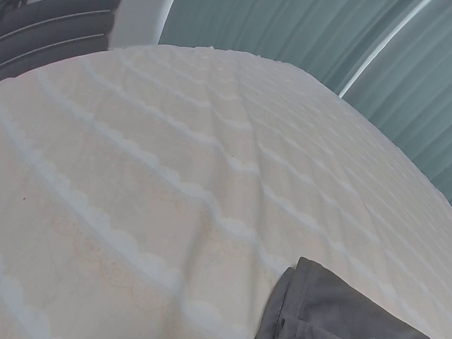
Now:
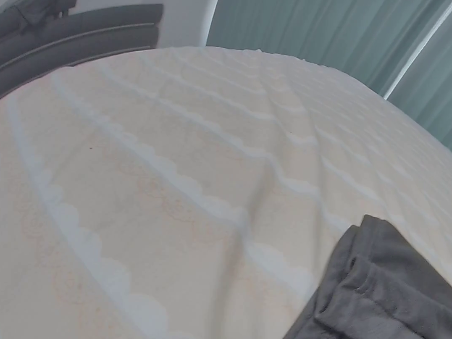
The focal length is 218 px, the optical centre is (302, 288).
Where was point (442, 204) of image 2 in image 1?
[387, 218]
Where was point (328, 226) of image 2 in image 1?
[266, 269]
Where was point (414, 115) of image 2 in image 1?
[369, 113]
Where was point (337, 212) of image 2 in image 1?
[275, 251]
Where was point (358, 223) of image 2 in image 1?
[294, 265]
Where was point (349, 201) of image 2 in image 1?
[288, 235]
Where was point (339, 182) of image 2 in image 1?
[279, 214]
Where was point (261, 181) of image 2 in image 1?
[197, 227]
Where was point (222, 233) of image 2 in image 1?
[160, 297]
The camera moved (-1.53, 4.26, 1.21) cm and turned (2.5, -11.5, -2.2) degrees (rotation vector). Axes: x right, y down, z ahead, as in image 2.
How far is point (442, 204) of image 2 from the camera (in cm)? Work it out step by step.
In image 1: (387, 218)
Lens distortion: too large to triangulate
Depth by eye ≈ 33.3 cm
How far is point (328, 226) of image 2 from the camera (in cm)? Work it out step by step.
In image 1: (266, 269)
Lens distortion: small
Corrected for the turn = (266, 269) rotated by (-2.5, 11.5, 2.2) degrees = (311, 278)
Disparity in y = 278 − 226 = 52 px
Pixels from centre = 278 − 288 = -10 px
Depth = (focal length × move down − pixels from centre × move ahead) / disparity = (218 × 4.26 − (-10) × 1.21) / 52 = (928.68 − (-12.1)) / 52 = 940.78 / 52 = 18.1 cm
